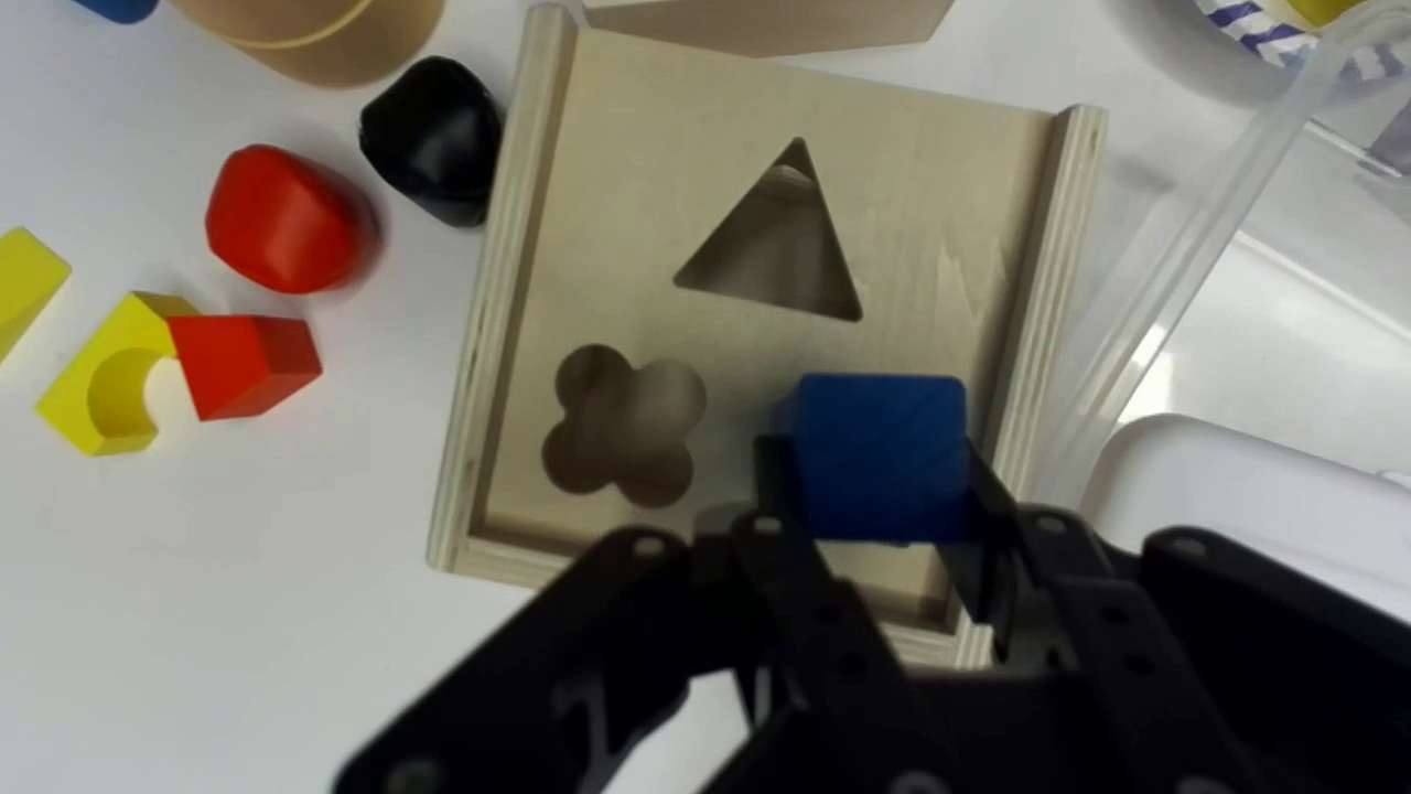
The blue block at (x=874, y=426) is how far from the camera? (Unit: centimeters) Around 14.2 centimeters.
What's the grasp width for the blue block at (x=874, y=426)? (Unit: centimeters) Around 3.2 centimeters.
